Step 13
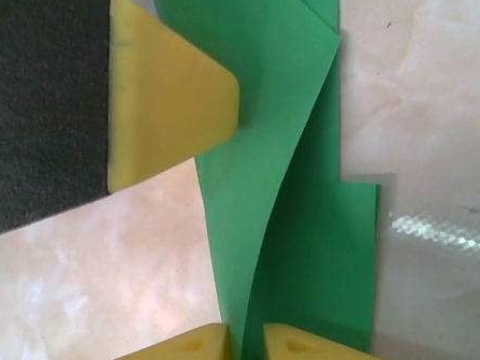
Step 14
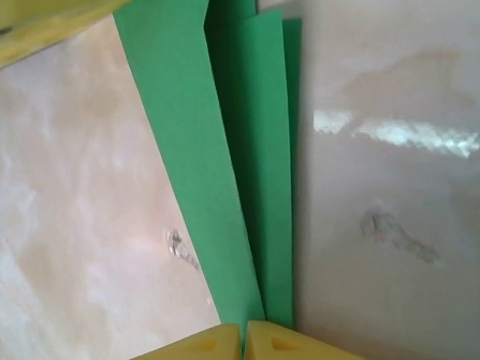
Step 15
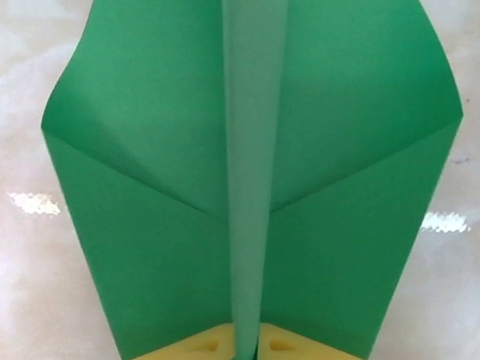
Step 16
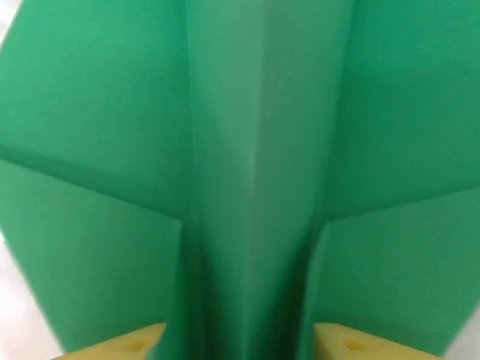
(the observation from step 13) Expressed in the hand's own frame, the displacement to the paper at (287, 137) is 1.0 centimetres right, 3.8 centimetres up and 3.0 centimetres forward.
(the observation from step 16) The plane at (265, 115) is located 5.0 centimetres from the end effector's fingertips.
